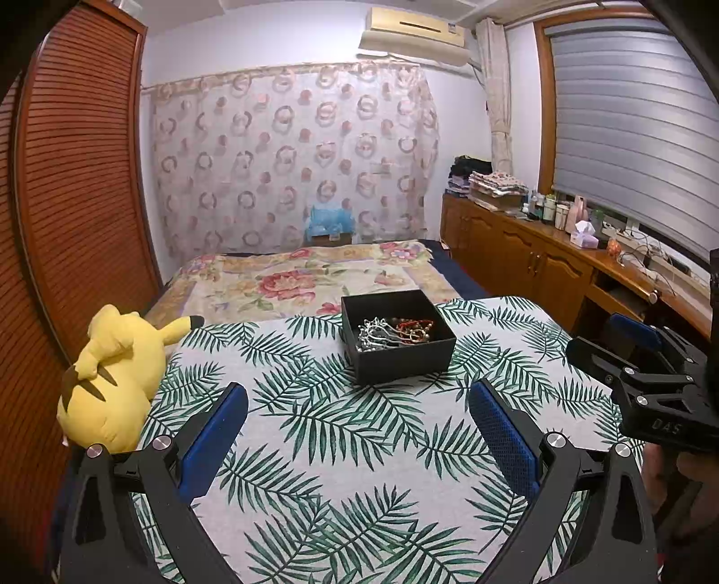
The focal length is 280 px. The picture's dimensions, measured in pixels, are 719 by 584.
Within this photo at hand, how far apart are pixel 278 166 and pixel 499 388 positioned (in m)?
2.054

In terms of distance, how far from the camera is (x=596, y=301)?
93.2 centimetres

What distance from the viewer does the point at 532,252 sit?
4.358 ft

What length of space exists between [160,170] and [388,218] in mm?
1933

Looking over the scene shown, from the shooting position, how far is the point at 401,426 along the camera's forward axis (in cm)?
28.6

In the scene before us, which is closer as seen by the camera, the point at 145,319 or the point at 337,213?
the point at 145,319

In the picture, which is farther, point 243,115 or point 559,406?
point 243,115

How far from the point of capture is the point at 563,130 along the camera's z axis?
1.228 metres

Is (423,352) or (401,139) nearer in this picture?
(423,352)

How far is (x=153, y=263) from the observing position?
108.2 cm

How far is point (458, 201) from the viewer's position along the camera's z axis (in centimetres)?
200.1

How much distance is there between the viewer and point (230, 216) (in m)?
1.909

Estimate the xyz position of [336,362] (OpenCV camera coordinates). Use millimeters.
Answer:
(-32, 78, 375)

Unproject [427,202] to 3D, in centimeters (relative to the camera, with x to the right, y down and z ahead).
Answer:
(58.0, -88.5, 221.8)

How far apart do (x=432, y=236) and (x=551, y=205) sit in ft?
3.740

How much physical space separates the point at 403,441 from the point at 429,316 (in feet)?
0.639

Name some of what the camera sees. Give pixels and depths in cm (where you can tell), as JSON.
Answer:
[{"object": "lidless black box", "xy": [405, 360], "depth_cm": 32.7}, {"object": "jewelry", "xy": [393, 333], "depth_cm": 39.4}, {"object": "yellow plush toy", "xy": [113, 378]}]

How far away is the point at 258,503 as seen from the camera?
20.1cm
